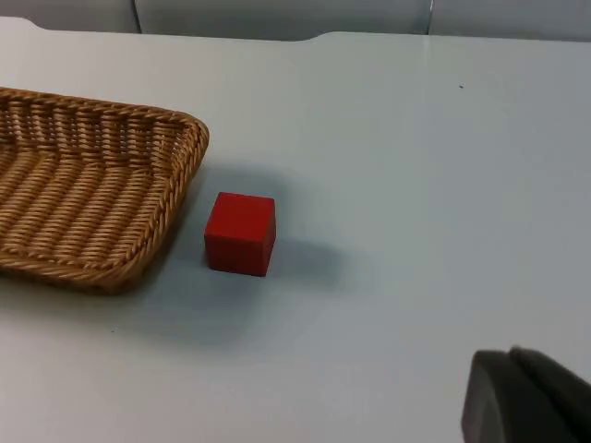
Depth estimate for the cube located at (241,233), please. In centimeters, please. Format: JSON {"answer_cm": 45.1}
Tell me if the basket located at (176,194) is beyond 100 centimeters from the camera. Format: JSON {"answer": false}
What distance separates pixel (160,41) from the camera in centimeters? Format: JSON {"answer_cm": 74.1}
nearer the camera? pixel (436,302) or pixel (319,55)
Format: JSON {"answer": "pixel (436,302)"}
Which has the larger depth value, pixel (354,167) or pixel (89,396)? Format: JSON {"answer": "pixel (354,167)"}
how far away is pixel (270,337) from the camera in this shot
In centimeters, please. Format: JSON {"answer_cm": 44.1}
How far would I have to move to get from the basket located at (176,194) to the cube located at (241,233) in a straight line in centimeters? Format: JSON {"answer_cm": 7.1}
